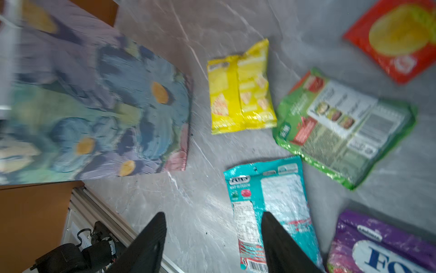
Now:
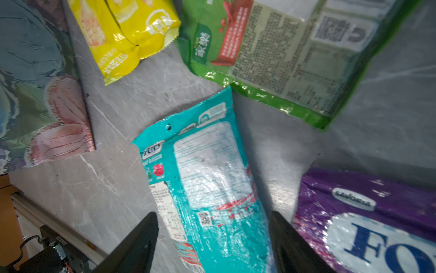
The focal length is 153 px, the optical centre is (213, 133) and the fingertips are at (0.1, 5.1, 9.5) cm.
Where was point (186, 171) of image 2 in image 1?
[268, 197]
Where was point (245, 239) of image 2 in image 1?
[304, 245]
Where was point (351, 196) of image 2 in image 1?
[368, 231]
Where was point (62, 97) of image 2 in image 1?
[184, 135]
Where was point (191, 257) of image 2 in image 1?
[260, 256]
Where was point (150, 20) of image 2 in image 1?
[260, 114]
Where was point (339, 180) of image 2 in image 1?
[361, 221]
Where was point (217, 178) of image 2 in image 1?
[290, 205]
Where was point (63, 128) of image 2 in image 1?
[179, 153]
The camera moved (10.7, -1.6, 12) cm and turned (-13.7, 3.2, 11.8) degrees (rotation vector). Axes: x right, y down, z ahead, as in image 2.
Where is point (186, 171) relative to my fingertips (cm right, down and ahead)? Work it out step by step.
In image 1: (268, 197)
Lens distortion: small
With the camera's turn undone = (268, 197) rotated by (13.7, -3.2, -11.8) degrees = (263, 146)
Parallax in x = 263 - 186 = 77 px
Pixels from centre = 263 - 213 = 50 px
Depth = (focal length × move right - pixels from centre × move ahead) / parallax = (153 × 10.7 - 50 × 12) / 77 = (1637.1 - 600) / 77 = 1037.1 / 77 = 13.5 cm
Right of the camera ≈ -2.4 cm
Down from the camera ≈ 3.1 cm
Offset = (right, down, depth) - fingertips = (-2.4, 3.1, 13.5) - (0.1, 5.1, 9.5) = (-2.5, -2.0, 4.0) cm
Would closing now pinch that exact spot? no
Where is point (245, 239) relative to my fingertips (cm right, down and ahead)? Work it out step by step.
In image 1: (304, 245)
Lens distortion: small
With the camera's turn undone = (304, 245) rotated by (13.7, -3.2, -11.8) degrees = (298, 178)
Parallax in y = 178 - 239 = -61 px
Pixels from centre = 178 - 133 = 45 px
Depth = (focal length × move down - pixels from centre × move ahead) / parallax = (153 × (-1.6) - 45 × 12) / (-61) = (-244.8 - 540) / (-61) = -784.8 / (-61) = 12.9 cm
Right of the camera ≈ 2.7 cm
Down from the camera ≈ 8.3 cm
Offset = (right, down, depth) - fingertips = (2.7, 8.3, 12.9) - (0.1, 5.1, 9.5) = (2.6, 3.2, 3.4) cm
Would closing now pinch that exact spot? no
